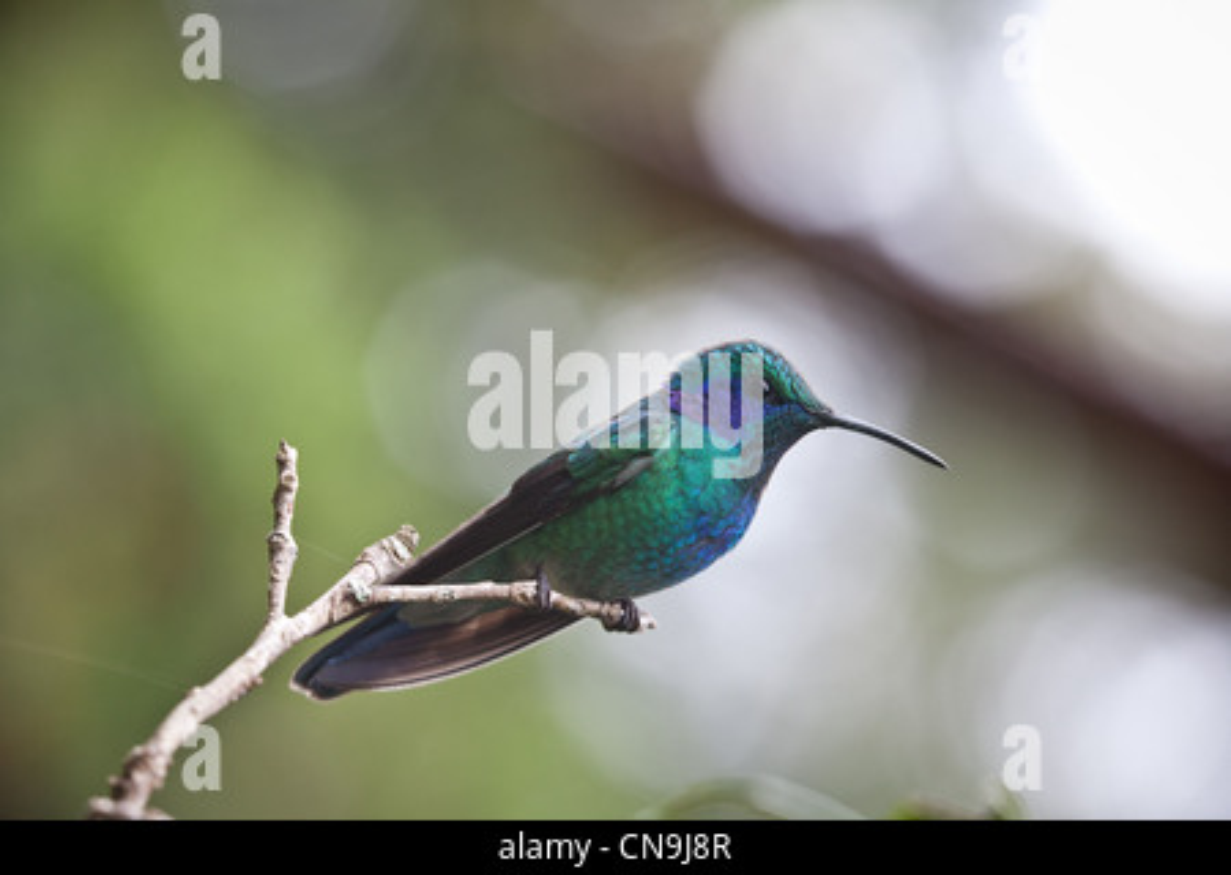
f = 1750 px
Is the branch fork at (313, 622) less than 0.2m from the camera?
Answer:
nope
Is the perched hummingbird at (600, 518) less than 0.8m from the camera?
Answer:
yep
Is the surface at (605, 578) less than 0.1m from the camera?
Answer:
nope
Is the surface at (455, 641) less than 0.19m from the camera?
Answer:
nope
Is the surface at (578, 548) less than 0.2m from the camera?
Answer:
nope
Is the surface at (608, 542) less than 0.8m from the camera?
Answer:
yep
